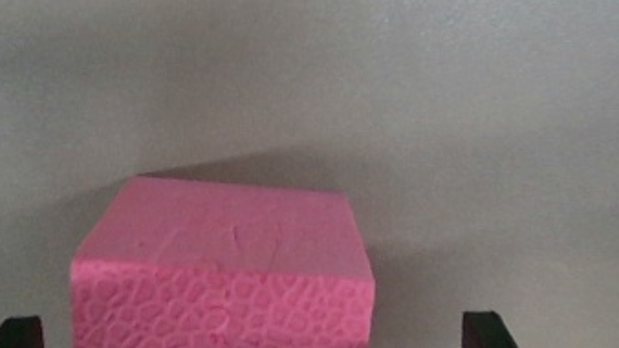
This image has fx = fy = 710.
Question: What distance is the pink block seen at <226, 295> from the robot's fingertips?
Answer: Around 3 centimetres to the pink block seen at <226, 295>.

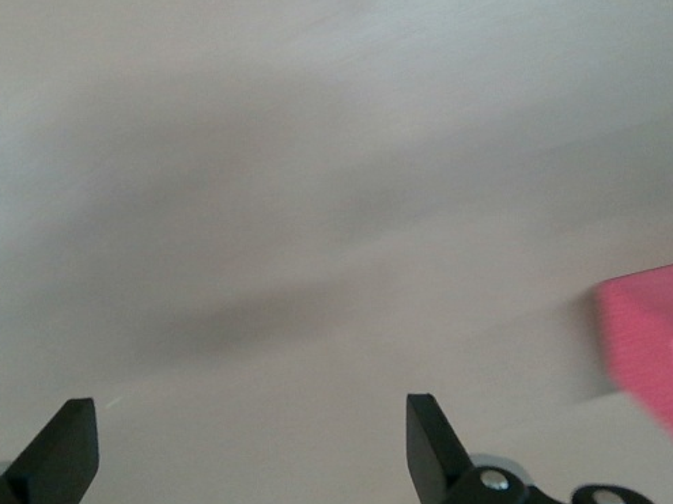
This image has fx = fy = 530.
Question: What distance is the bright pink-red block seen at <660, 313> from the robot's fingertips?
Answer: Around 20 centimetres to the bright pink-red block seen at <660, 313>.

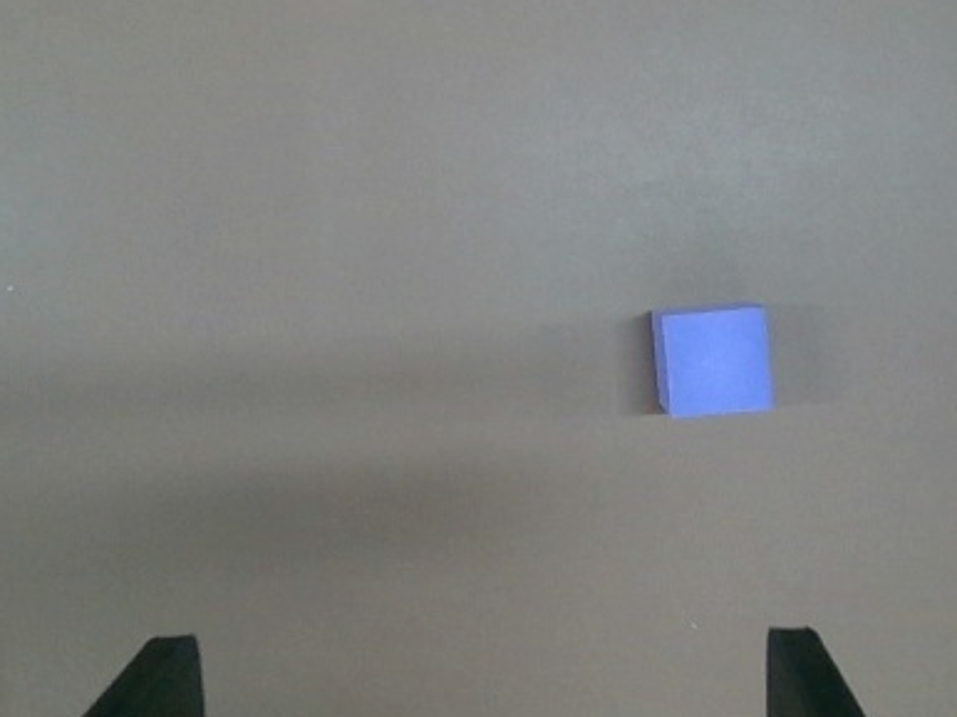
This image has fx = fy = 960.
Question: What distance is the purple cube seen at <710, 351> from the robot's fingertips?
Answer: Around 40 centimetres to the purple cube seen at <710, 351>.

